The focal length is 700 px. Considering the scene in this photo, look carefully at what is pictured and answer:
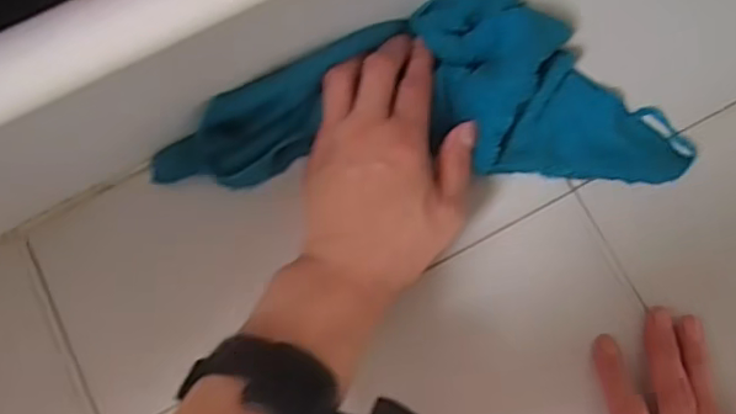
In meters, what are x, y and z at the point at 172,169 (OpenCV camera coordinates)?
(-0.114, -0.022, 0.415)

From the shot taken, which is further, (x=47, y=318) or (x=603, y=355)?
(x=47, y=318)

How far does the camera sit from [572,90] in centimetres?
40.8

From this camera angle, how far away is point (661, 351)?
0.38 m

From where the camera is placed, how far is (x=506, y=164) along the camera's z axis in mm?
405

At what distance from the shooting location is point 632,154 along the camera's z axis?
40.2cm

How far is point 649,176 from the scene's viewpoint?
399 millimetres

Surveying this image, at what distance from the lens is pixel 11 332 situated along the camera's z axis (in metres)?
0.42

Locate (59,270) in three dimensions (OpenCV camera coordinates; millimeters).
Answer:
(-178, 36, 420)

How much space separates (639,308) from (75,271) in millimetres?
324

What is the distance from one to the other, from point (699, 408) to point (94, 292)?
33.9cm

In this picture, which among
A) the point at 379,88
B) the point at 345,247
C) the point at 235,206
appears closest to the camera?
the point at 345,247

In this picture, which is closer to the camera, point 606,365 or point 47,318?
point 606,365

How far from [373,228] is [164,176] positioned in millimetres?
143

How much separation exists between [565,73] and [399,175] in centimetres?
13.0

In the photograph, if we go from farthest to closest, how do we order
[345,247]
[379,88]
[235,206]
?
[235,206], [379,88], [345,247]

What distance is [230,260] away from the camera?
420mm

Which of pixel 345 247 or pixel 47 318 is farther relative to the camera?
pixel 47 318

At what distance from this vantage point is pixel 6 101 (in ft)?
0.71

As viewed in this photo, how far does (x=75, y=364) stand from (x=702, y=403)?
1.134 ft

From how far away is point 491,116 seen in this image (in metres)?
0.38

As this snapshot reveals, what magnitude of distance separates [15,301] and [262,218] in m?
0.15

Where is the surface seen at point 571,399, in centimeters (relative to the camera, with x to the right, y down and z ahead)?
(11.5, 10.8, 39.3)
